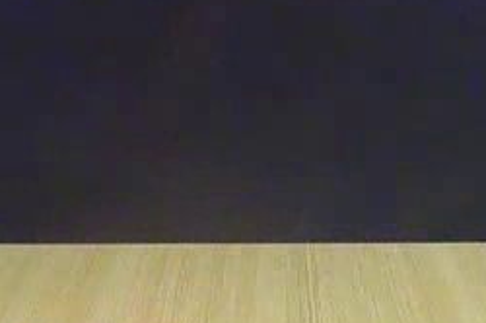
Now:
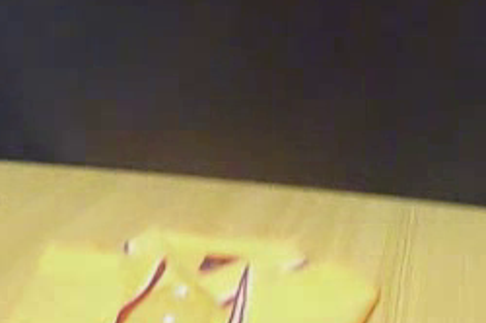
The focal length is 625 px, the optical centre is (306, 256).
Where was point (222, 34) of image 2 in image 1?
[59, 77]
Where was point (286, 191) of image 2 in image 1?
[160, 247]
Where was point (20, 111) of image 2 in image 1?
out of view
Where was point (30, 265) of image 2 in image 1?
out of view
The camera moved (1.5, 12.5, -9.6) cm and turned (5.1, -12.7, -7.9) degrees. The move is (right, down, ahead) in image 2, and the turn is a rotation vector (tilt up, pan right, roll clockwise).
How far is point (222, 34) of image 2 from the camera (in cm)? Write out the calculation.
Same point in image 1: (59, 77)
Lens distortion: too large to triangulate
Estimated depth ≈ 64.4 cm
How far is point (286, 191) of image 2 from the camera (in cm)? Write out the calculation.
Same point in image 1: (160, 247)
Lens distortion: too large to triangulate
Estimated depth ≈ 75.0 cm
